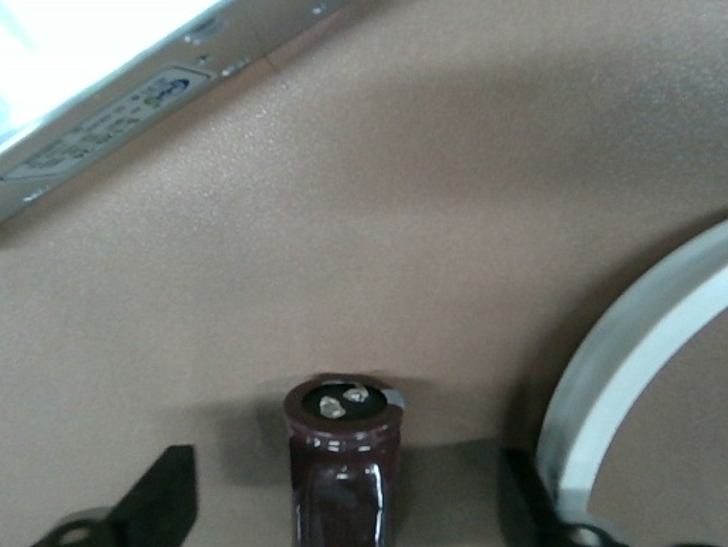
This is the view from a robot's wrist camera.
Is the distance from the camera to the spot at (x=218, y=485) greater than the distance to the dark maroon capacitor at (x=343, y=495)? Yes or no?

yes

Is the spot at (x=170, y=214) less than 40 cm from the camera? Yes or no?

yes

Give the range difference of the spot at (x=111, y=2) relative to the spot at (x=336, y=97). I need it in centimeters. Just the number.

-3.6

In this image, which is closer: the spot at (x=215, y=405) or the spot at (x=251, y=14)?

spot at (x=251, y=14)

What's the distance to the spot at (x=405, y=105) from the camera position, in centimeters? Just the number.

13.1

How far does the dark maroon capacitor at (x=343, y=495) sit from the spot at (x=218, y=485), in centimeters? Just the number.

5.4

